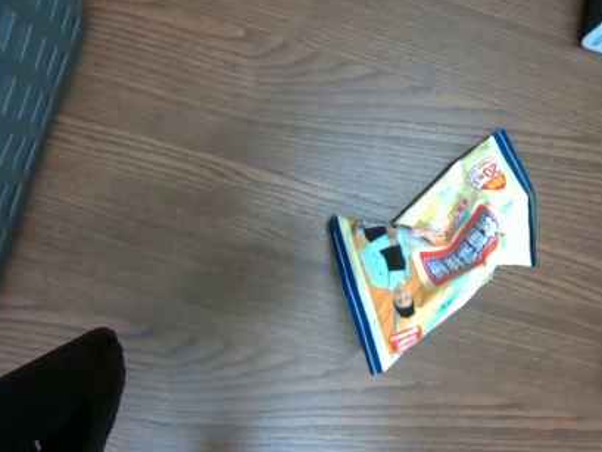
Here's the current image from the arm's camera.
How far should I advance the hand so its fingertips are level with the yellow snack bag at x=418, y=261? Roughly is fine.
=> 27cm.
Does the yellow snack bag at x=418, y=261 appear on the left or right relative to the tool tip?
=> Right.
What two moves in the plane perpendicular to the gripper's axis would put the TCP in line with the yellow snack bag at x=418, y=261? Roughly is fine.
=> Right by 4cm, then down by 17cm.
